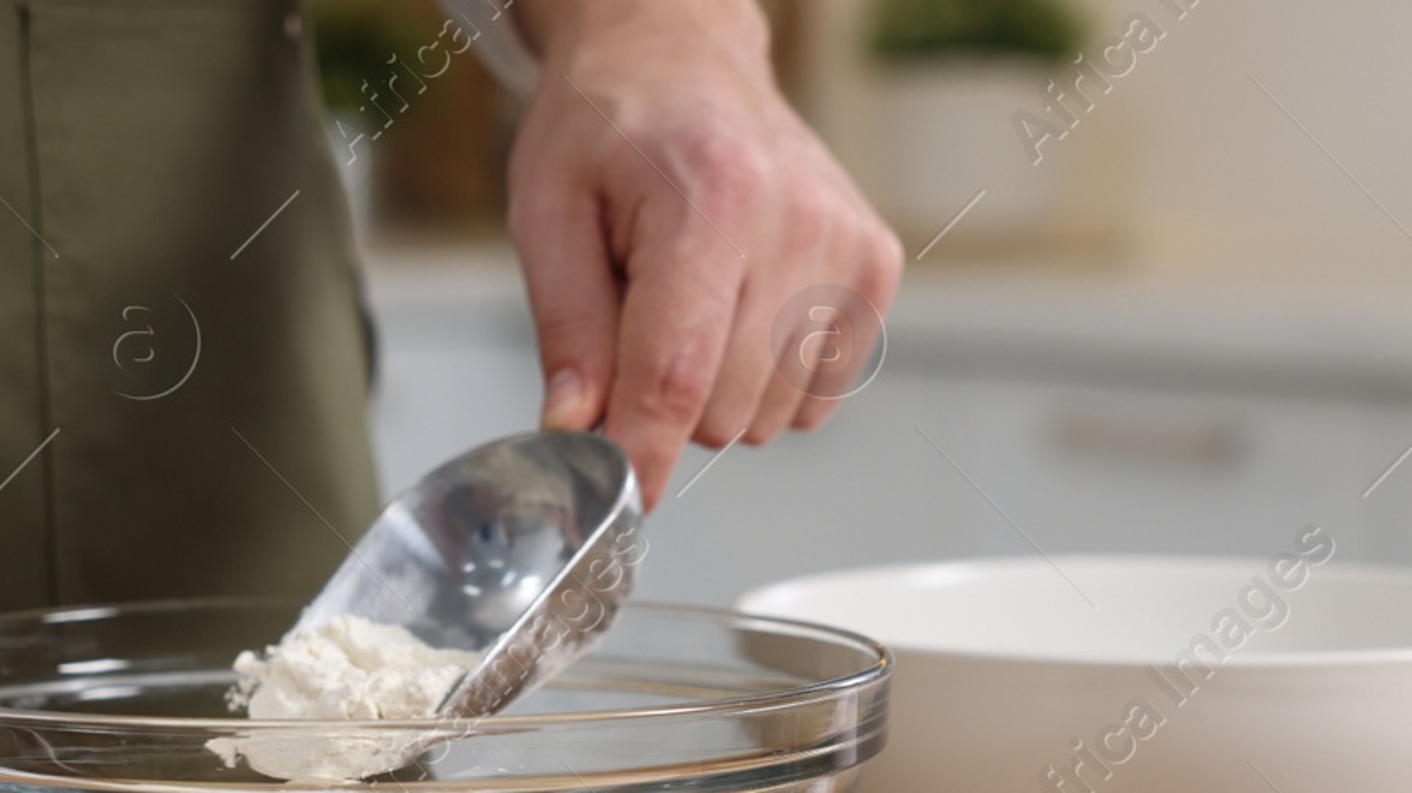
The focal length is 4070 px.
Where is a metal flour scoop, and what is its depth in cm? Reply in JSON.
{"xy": [500, 562], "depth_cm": 103.5}
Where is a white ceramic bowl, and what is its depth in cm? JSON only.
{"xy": [1206, 773], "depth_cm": 101.5}
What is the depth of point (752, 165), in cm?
108.1
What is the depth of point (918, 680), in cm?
104.1
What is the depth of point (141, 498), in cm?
121.5
